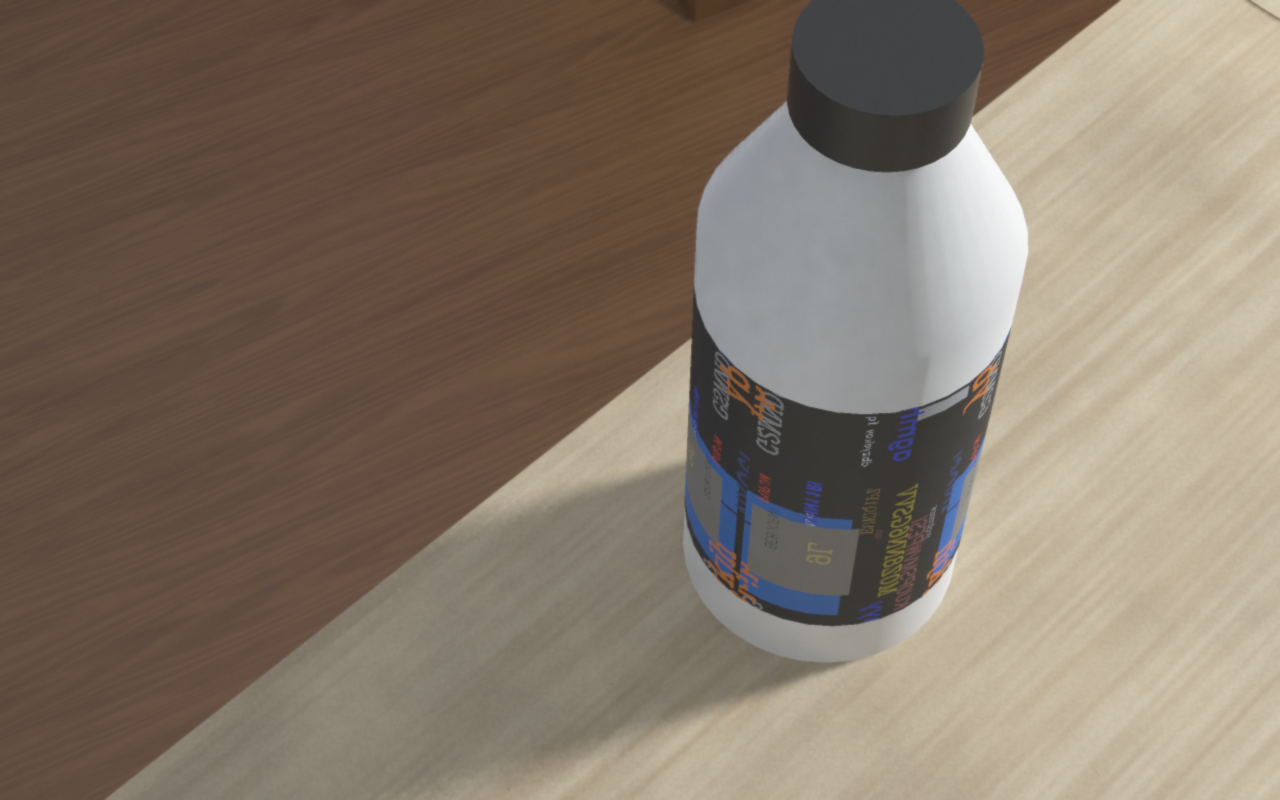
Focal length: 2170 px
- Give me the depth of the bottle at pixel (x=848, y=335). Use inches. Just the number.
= 14.1
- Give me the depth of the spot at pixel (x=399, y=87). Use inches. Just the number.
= 87.8
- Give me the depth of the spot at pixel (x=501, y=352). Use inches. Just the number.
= 80.1
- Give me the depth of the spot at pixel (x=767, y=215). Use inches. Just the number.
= 14.1
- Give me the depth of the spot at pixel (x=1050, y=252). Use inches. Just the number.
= 19.9
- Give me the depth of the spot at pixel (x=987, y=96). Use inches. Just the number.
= 87.8
